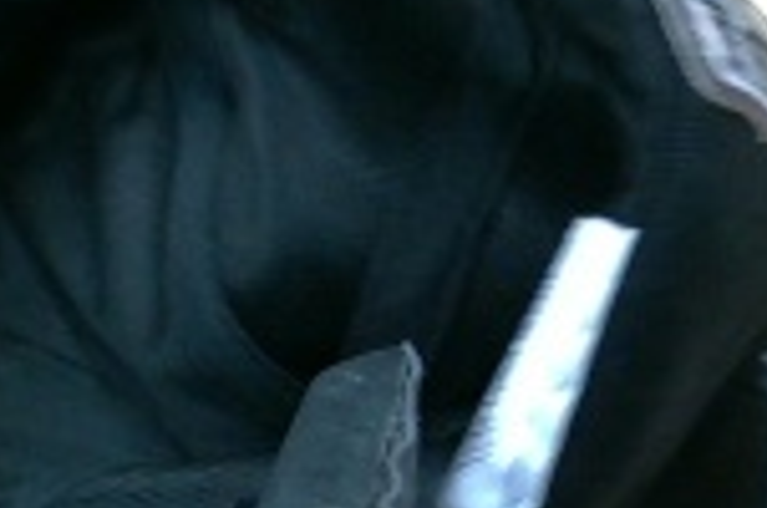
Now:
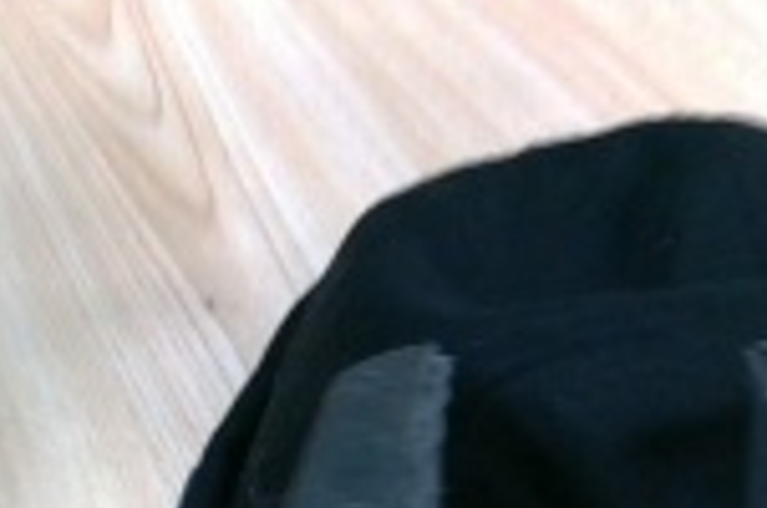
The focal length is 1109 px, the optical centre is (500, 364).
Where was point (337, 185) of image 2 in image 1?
hidden
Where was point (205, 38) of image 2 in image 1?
out of view
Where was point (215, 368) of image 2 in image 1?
out of view
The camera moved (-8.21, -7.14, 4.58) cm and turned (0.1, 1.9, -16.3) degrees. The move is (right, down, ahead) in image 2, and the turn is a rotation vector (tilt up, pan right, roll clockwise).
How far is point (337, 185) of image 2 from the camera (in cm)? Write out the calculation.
Same point in image 1: hidden, so can't triangulate
Depth by eye ≈ 27.7 cm
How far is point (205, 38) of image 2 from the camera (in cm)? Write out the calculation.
Same point in image 1: out of view, so can't triangulate
Depth by eye ≈ 31.0 cm
